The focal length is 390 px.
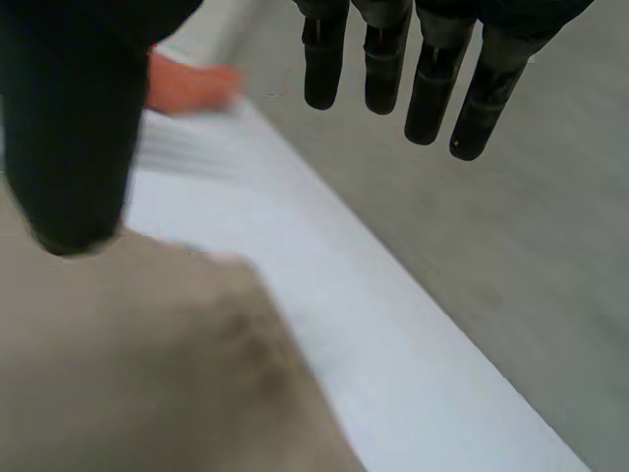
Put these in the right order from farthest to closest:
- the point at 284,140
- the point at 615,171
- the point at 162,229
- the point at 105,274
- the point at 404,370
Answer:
the point at 284,140 > the point at 615,171 > the point at 404,370 > the point at 162,229 > the point at 105,274

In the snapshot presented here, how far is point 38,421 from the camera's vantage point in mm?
180

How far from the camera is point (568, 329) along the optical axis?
545 mm

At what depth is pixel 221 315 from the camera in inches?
12.01

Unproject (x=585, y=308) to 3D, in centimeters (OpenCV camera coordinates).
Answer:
(38.3, 10.5, 53.5)

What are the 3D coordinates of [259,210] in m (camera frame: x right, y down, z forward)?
(-0.063, -0.027, 0.482)

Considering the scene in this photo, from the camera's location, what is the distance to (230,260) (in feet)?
1.202

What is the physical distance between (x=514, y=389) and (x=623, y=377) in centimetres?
13.6

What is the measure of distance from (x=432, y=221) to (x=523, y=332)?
0.218m

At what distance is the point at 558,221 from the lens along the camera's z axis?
0.552 m

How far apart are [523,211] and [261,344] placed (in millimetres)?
464

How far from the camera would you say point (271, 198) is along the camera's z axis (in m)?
0.533

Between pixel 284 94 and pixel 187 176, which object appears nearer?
pixel 187 176

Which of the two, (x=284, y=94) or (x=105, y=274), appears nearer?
(x=105, y=274)

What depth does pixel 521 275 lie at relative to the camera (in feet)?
1.903

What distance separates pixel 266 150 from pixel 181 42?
35.1 centimetres

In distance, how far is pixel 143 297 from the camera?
0.888 feet

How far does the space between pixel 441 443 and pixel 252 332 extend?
0.211 meters

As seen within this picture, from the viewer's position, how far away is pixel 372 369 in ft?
1.242

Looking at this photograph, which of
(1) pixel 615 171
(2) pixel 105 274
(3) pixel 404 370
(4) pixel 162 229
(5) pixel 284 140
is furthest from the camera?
(5) pixel 284 140

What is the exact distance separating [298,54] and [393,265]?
49.2cm

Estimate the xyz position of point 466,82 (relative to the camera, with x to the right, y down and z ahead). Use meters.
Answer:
(0.251, -0.244, 0.622)

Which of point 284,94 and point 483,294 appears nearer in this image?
point 483,294
